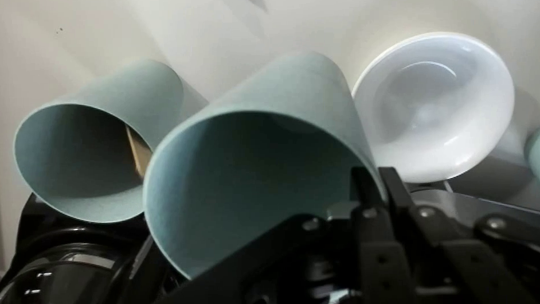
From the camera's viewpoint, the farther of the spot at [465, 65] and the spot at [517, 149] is the spot at [517, 149].
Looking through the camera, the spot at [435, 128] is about 37.2 cm away.
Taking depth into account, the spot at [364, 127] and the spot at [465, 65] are 9.6 cm apart.
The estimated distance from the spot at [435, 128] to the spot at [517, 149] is 8.7 cm.
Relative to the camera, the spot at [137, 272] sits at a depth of 33.8 cm.
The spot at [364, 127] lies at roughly 36.4 cm from the camera.
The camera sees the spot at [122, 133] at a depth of 35.8 cm.
